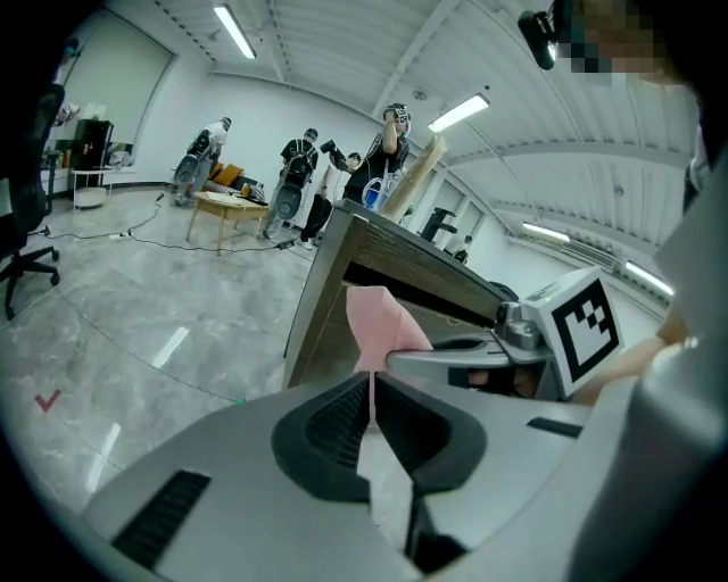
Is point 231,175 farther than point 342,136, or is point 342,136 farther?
point 342,136

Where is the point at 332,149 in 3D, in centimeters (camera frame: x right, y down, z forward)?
(-25.4, -105.4, 105.1)

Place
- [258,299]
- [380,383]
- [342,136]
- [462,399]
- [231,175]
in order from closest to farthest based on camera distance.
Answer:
[462,399] < [380,383] < [258,299] < [231,175] < [342,136]

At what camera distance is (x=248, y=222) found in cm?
233.9

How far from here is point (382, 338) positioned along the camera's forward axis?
0.533ft

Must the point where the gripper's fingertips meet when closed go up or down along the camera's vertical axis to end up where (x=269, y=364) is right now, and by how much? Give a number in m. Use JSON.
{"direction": "down", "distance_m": 0.296}

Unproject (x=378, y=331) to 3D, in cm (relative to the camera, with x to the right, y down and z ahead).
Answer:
(1.1, 3.9, 16.3)

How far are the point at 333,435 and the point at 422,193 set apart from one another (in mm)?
4441

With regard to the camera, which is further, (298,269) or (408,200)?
(298,269)

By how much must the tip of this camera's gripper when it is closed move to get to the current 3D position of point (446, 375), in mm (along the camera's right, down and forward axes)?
(53, 11, 8)

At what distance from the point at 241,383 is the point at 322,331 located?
0.650m

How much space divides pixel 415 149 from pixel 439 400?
4417 millimetres

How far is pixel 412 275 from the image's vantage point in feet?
0.795

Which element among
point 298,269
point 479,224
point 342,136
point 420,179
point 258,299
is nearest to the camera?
point 420,179

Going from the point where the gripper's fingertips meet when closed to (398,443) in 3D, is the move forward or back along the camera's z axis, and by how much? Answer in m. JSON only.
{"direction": "back", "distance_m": 0.031}

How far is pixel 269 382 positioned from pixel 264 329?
342 millimetres

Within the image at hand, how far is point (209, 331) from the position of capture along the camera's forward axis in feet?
2.232

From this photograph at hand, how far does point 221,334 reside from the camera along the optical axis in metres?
0.704

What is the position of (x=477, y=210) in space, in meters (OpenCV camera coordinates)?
(2.950, -2.165, 3.916)

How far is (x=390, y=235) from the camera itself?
0.208 m

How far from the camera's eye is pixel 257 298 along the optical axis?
107.5 cm

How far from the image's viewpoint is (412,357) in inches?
5.37

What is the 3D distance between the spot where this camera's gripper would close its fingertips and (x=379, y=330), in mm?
56

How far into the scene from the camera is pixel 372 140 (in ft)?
9.321

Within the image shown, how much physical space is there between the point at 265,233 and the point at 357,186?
167.3 cm

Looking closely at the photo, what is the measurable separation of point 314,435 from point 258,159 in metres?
4.083

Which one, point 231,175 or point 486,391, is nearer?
point 486,391
